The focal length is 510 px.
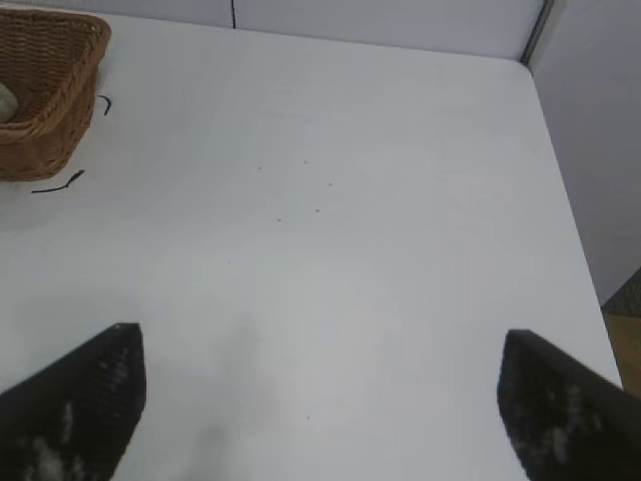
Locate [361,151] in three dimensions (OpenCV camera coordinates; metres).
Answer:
(0.041, -0.086, 0.569)

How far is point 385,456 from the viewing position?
1.154 ft

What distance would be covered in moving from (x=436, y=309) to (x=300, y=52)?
42.2 centimetres

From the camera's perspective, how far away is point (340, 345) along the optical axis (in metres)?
0.408

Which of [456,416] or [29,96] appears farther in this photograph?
[29,96]

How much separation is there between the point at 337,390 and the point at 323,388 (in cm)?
1.0

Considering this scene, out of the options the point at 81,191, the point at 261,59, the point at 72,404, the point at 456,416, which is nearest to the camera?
the point at 72,404

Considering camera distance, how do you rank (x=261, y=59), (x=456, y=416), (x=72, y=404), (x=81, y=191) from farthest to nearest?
(x=261, y=59) > (x=81, y=191) > (x=456, y=416) > (x=72, y=404)

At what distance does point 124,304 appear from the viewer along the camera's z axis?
1.377 ft

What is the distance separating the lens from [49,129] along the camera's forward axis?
1.477 feet

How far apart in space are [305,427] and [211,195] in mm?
247

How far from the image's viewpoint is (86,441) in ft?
0.311

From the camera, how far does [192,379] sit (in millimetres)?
380

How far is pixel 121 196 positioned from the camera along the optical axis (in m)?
0.501

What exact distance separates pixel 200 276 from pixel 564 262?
13.12 inches

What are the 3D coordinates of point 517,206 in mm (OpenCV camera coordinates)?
(199, -23, 530)

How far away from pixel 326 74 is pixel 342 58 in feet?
0.153

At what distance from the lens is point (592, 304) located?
45.2 cm

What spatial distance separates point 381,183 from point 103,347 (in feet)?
1.488

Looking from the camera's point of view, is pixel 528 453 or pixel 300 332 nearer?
pixel 528 453

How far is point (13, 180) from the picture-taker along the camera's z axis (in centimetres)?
49.7

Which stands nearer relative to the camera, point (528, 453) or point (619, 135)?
point (528, 453)

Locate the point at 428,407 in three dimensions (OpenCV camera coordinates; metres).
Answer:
(0.076, 0.130, 0.378)
